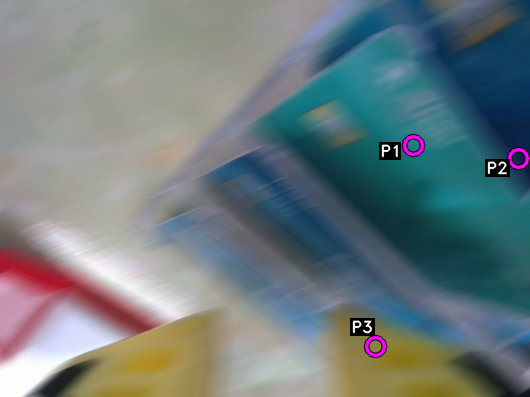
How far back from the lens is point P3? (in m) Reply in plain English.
Around 0.070m.
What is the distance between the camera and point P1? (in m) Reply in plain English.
0.062m from the camera.
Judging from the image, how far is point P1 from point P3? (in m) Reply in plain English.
About 0.044m.
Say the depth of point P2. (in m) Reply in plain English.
0.061m.
